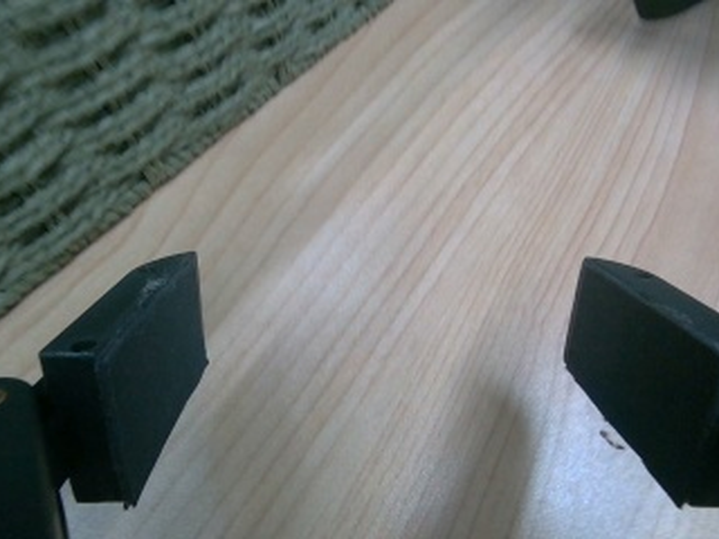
Query: Locate the worktop with one point.
Result: (450, 225)
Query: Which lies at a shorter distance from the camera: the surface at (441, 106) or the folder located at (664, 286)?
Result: not in the image
Query: Give a pixel on the woven basket, and its distance along the optical axis in centimeters.
Result: (12, 144), 10.0 cm
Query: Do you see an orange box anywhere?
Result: no
